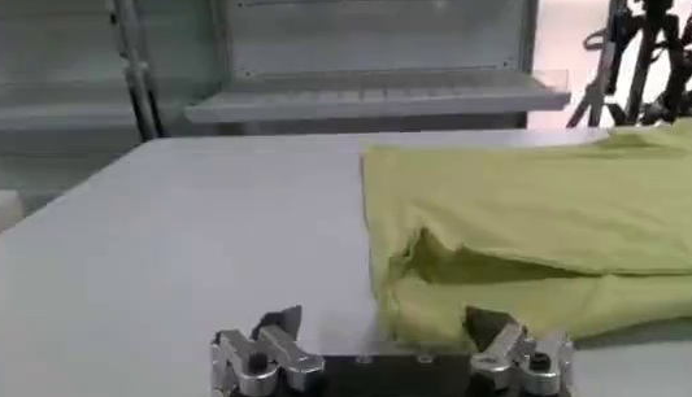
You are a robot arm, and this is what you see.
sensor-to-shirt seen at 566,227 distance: 12.1 in.
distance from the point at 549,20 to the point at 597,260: 48.4 in.
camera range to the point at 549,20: 49.6 in.
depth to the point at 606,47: 32.9 in.
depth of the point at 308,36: 51.0 in.
